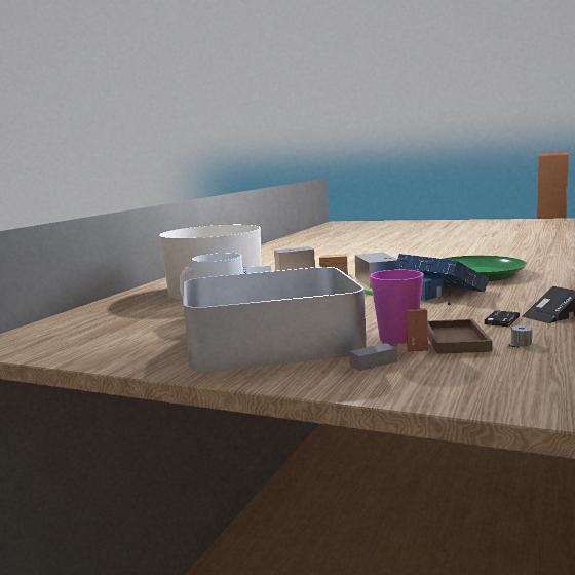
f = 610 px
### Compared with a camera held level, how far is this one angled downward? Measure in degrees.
12 deg

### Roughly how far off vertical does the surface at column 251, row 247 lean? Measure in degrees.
2 deg

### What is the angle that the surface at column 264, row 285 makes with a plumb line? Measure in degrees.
0 deg

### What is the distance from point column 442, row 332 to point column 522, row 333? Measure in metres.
0.126 m

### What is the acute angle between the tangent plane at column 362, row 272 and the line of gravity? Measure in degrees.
0 deg

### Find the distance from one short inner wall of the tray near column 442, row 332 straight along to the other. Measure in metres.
0.110 m

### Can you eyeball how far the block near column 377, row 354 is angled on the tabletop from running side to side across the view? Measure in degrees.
25 deg

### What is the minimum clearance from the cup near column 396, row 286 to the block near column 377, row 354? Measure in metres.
0.061 m

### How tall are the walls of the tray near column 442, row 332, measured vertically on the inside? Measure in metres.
0.011 m

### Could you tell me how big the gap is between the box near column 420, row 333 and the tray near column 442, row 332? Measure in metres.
0.011 m

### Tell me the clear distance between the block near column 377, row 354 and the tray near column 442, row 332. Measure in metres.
0.068 m

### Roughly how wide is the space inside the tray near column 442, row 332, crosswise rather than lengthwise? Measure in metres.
0.069 m

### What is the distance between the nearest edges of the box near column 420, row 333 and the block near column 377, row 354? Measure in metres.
0.039 m

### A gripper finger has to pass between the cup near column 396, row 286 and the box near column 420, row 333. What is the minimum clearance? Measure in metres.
0.020 m

